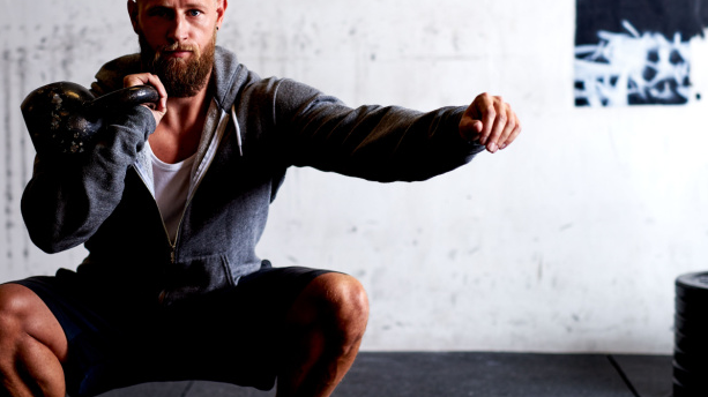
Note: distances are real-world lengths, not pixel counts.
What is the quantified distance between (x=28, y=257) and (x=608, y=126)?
7.63 feet

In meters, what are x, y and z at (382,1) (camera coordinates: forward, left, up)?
(3.35, -0.11, 0.75)

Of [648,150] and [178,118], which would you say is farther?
[648,150]

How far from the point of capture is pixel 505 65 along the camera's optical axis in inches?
132

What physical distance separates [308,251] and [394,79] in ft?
2.47

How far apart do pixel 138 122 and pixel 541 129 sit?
1875 millimetres

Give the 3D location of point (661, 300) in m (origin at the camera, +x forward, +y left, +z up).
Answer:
(3.40, -1.20, -0.40)

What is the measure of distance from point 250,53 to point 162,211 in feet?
4.58

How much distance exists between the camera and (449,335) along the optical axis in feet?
11.4

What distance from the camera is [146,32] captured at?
7.00ft

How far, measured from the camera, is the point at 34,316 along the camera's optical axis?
1.90m

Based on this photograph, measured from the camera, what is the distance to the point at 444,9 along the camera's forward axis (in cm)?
334

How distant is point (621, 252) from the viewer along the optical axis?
11.1 ft

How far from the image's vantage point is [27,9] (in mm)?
3408

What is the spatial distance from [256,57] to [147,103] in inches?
58.3

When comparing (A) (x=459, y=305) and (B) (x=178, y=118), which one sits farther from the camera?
(A) (x=459, y=305)

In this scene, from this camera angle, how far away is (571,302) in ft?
11.2

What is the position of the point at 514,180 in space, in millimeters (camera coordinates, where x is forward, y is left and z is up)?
(3384, -621, 69)

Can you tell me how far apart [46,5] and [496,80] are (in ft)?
5.77

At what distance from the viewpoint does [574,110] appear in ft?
10.9

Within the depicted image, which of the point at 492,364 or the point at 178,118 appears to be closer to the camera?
the point at 178,118
